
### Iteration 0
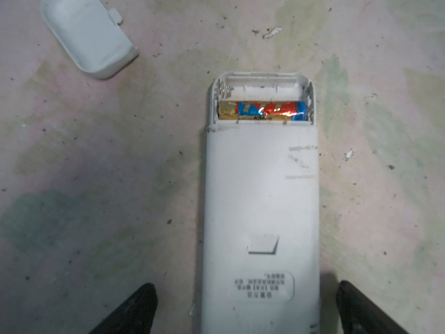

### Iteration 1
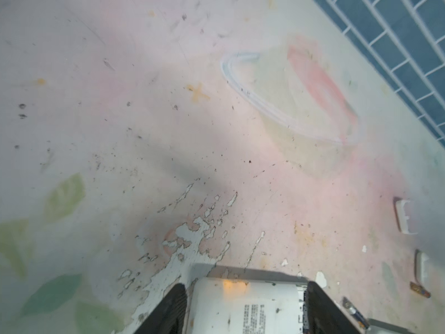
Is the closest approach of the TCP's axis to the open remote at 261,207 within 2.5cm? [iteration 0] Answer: no
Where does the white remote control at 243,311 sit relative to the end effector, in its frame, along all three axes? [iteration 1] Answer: right by 0.2cm / down by 6.2cm / forward by 2.7cm
